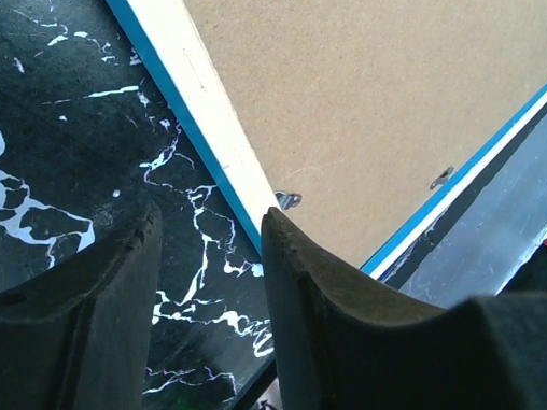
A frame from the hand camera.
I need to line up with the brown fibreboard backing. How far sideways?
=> 8.0 cm right.
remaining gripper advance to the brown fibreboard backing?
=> 9.5 cm.
